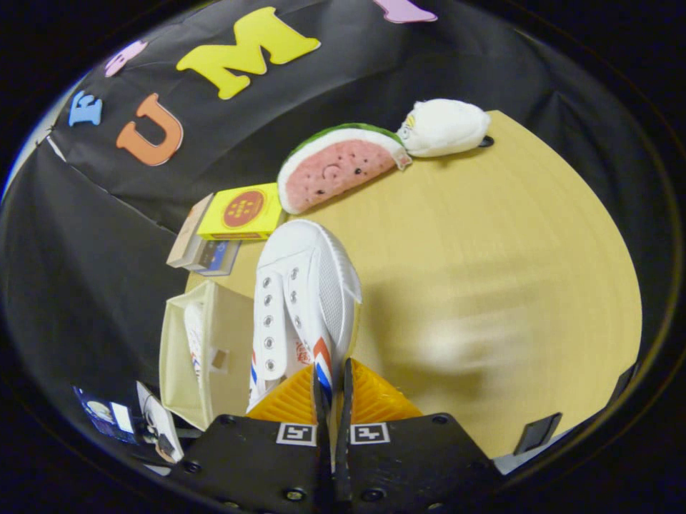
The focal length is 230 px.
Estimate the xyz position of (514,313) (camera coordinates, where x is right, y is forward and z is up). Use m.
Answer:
(0.217, 0.222, -0.081)

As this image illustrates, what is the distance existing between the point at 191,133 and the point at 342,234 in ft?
2.321

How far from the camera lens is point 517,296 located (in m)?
0.231

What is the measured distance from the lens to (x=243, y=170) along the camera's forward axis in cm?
72.8

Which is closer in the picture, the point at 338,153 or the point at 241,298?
the point at 241,298

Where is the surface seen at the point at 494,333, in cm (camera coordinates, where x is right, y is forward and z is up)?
(19.0, 22.5, -10.8)

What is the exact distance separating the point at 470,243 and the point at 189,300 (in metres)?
0.496

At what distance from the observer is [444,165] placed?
40.7 centimetres

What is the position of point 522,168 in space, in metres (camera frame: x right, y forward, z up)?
(0.346, 0.307, 0.198)

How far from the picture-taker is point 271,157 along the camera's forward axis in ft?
2.276

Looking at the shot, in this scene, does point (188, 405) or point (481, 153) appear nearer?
point (188, 405)

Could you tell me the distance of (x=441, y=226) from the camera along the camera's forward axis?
35.2cm

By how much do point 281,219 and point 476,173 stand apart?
453 mm

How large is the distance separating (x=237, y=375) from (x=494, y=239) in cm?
43.6

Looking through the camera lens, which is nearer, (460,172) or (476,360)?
(476,360)

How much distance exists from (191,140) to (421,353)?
3.119 ft

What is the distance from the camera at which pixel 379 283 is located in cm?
35.8

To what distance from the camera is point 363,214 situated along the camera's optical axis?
451mm

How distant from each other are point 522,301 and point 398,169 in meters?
0.388

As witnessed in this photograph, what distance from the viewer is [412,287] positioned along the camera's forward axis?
1.067ft

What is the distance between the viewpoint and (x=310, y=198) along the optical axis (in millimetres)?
481

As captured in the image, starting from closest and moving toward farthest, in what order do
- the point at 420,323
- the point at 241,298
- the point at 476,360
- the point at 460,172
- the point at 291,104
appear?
the point at 476,360 < the point at 420,323 < the point at 241,298 < the point at 460,172 < the point at 291,104

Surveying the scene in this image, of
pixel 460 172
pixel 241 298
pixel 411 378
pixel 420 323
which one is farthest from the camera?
pixel 460 172
